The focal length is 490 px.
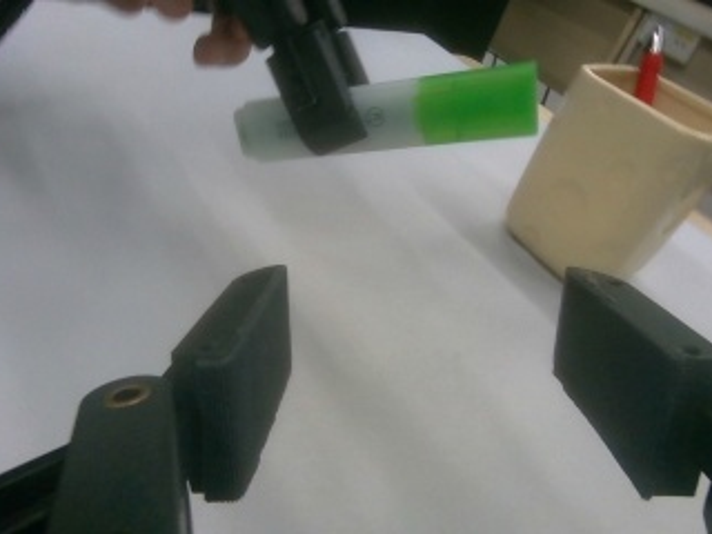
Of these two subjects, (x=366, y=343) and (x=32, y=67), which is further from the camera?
(x=32, y=67)

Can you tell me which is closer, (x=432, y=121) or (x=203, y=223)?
(x=432, y=121)

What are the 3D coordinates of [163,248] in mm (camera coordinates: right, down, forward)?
(-92, -9, 236)

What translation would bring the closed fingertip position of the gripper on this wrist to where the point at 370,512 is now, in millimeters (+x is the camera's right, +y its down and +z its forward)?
(-9, 80, 57)

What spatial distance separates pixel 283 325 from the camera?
0.093m

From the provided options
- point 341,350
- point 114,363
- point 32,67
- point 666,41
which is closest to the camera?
point 114,363

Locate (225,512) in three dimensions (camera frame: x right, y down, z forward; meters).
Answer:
(-0.042, 0.080, 0.158)

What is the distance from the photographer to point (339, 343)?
22.0 cm

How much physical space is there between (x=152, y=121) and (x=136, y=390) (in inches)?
11.30

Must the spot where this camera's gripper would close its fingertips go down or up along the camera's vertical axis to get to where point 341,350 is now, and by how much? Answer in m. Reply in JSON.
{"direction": "down", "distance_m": 0.031}

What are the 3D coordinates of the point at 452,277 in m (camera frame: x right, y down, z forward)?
(0.056, 0.006, 0.277)

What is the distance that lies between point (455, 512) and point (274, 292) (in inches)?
5.24

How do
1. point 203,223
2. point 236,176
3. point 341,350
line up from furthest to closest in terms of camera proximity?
point 236,176 → point 203,223 → point 341,350

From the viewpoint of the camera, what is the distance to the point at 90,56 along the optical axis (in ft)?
1.153

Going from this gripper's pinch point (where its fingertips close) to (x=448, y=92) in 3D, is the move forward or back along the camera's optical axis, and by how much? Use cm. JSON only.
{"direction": "forward", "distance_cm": 5.4}

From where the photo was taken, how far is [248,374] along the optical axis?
74mm

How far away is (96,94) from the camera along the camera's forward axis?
0.318 metres

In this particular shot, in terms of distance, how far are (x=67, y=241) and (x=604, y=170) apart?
26.8cm

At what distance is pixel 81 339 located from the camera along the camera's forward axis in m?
0.190

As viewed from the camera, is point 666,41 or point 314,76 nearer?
point 314,76

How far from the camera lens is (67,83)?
319 millimetres

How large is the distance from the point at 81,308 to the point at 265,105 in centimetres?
11.1

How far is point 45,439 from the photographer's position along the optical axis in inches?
6.34

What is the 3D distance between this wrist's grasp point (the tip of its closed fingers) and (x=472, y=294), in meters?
0.166

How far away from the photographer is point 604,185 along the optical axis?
0.841ft

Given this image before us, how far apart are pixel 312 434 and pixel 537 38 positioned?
5.846 ft

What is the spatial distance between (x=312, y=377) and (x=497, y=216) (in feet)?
0.645
